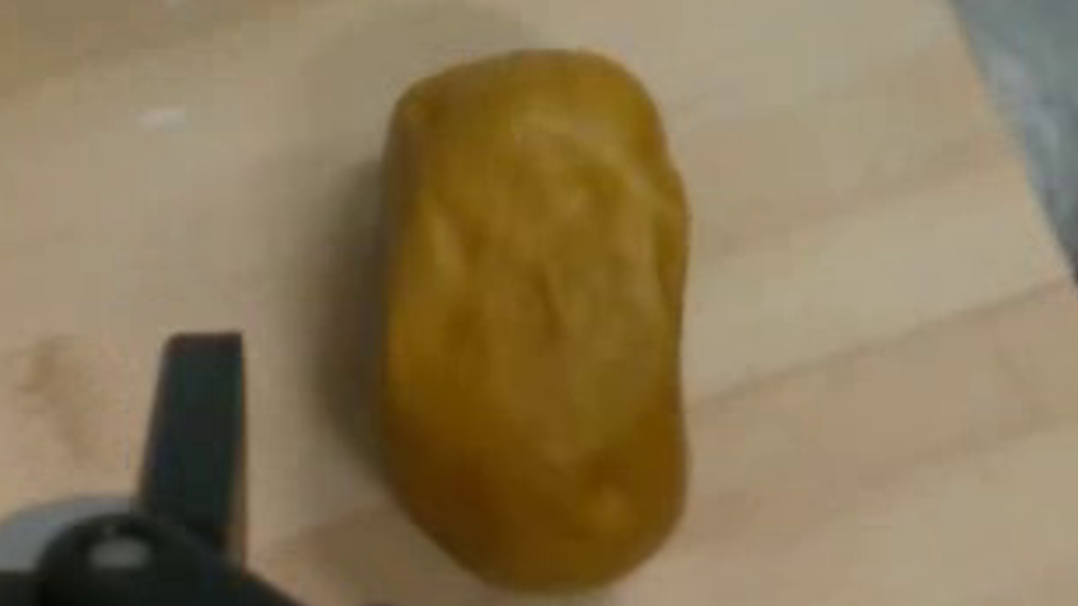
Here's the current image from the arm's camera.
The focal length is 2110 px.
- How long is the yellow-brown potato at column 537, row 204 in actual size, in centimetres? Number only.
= 8.8
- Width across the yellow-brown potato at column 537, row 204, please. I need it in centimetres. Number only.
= 4.8
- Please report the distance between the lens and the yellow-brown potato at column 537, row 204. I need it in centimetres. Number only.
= 34.8
